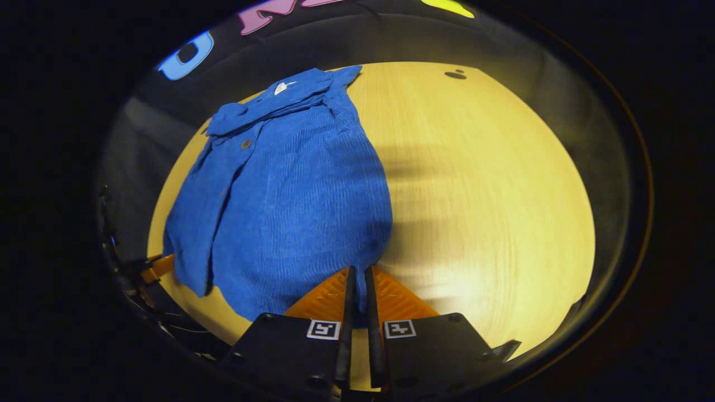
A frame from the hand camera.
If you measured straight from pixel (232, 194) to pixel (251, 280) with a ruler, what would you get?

That's roughly 13.4 centimetres.

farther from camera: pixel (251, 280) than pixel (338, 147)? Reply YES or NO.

NO

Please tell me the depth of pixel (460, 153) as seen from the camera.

I'd estimate 17.1 centimetres.

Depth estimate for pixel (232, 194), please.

Depth: 20.0 centimetres.

